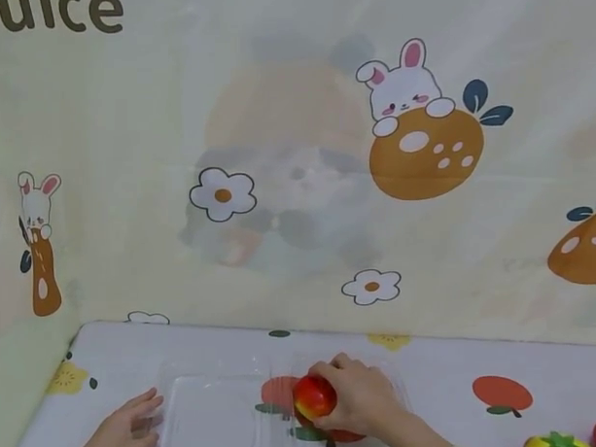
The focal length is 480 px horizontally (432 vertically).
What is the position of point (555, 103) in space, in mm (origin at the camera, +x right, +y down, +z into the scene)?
(287, -149, 594)

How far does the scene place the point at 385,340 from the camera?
2.724 feet

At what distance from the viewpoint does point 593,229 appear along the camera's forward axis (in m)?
0.740

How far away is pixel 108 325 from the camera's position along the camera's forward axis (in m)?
0.786

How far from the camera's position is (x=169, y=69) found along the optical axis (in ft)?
1.753

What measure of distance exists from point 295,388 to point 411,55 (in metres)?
0.477

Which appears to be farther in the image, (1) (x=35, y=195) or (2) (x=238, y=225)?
(2) (x=238, y=225)

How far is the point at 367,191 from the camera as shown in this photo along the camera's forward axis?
0.648 metres

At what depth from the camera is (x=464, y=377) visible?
2.519 feet

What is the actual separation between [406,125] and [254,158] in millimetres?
186

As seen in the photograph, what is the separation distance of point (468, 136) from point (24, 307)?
0.570m

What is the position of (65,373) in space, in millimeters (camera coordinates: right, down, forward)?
(-349, 251, 668)

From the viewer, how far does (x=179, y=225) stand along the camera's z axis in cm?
66.5

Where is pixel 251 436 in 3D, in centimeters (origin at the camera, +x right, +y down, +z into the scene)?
(-6.0, 31.2, 60.2)

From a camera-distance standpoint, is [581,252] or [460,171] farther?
[581,252]

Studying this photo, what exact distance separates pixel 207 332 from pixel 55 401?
0.263m

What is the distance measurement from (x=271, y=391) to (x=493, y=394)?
1.110 ft

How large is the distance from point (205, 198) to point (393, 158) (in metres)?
0.246

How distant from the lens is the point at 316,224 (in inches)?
26.72

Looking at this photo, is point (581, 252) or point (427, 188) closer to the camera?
point (427, 188)

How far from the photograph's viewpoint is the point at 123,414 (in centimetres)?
53.5
